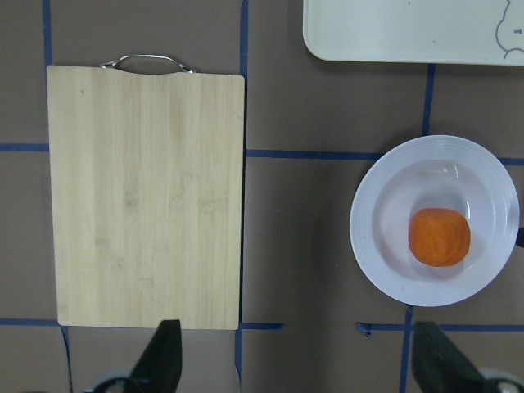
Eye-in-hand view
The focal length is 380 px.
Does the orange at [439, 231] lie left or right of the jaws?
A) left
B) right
B) right
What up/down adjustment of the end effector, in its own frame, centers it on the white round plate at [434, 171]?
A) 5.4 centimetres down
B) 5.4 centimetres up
B) 5.4 centimetres up
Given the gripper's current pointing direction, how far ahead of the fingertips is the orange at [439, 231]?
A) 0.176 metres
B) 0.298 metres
B) 0.298 metres
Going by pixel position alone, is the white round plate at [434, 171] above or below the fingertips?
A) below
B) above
B) above
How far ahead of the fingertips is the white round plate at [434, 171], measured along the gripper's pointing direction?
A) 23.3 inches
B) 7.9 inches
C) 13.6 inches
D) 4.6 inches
C) 13.6 inches
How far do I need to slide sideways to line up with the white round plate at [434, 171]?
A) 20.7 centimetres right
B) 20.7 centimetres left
A) 20.7 centimetres right
